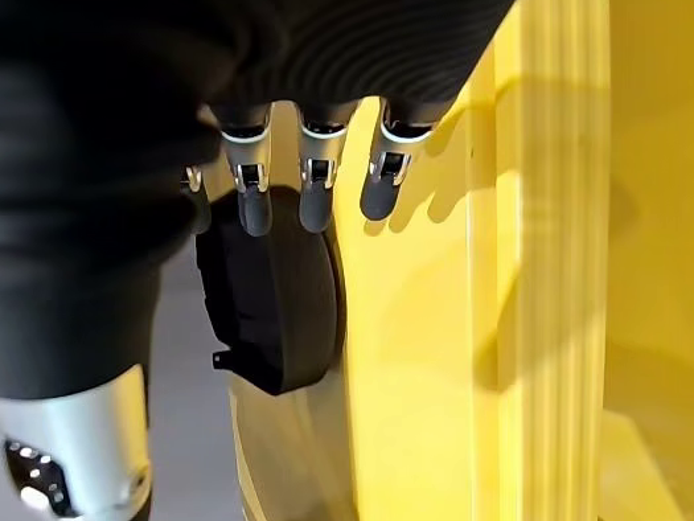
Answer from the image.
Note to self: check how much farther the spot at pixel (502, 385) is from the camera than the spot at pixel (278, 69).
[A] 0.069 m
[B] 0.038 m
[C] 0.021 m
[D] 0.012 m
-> A
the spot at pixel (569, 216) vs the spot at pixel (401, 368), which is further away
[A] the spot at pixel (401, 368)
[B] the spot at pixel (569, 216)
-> A
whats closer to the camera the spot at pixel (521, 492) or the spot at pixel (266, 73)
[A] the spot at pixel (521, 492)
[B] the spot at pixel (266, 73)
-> B
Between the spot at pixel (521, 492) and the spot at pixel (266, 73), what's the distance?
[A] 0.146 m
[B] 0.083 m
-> A
